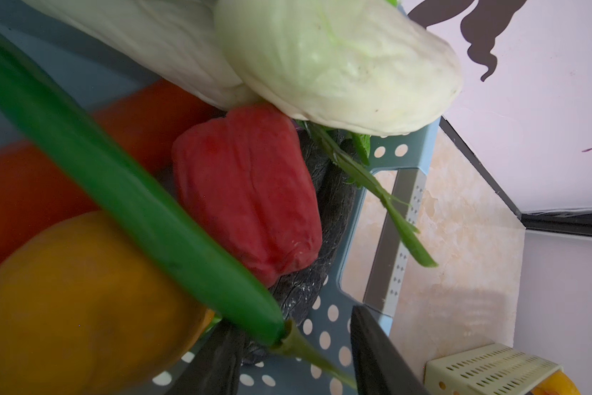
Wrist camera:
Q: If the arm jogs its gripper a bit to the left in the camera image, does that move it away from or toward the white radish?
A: toward
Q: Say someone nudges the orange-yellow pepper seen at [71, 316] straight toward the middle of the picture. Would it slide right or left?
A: right
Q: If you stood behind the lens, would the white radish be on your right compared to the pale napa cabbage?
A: no
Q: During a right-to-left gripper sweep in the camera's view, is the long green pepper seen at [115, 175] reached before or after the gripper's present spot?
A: after
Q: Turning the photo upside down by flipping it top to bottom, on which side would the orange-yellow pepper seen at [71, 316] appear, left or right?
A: left
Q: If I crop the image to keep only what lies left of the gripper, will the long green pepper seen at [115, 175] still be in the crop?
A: yes
